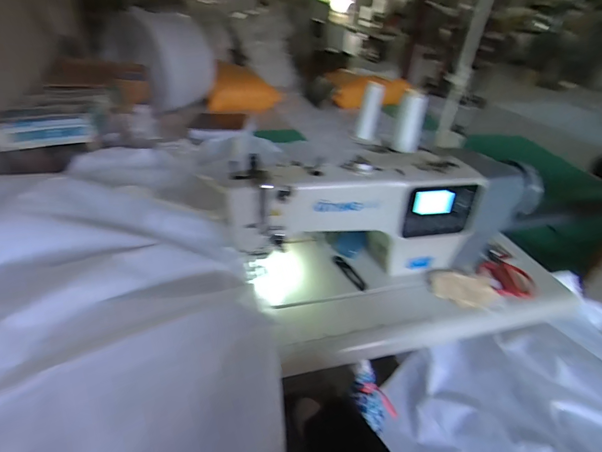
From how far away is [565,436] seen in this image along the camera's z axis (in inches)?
25.30

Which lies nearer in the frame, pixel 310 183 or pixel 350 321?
pixel 310 183

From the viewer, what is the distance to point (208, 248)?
0.612 meters

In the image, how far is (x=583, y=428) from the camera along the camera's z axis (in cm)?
64.2

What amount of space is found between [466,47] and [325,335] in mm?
790

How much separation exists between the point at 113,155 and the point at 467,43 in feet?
3.839

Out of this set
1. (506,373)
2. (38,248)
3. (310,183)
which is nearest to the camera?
(310,183)

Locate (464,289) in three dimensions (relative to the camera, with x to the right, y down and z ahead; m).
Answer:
(0.331, 0.128, 0.644)

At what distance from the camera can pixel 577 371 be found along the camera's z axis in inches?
27.73

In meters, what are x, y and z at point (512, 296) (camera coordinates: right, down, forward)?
(0.429, 0.143, 0.647)

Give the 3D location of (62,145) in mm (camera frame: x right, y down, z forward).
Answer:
(-1416, -479, 1897)

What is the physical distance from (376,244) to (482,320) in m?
0.248

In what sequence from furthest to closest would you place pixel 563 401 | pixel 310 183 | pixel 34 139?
pixel 34 139 > pixel 563 401 > pixel 310 183

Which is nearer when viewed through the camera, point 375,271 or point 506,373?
point 375,271

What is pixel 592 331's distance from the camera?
2.793 feet

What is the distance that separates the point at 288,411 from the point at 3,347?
911mm

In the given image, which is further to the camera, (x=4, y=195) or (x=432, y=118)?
(x=432, y=118)

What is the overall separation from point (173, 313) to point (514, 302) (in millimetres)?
637

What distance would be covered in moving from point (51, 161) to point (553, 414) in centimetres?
257.6

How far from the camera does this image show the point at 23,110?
7.073ft

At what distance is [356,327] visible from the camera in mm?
583

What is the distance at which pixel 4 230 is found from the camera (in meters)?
0.572

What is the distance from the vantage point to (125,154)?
1.178 metres
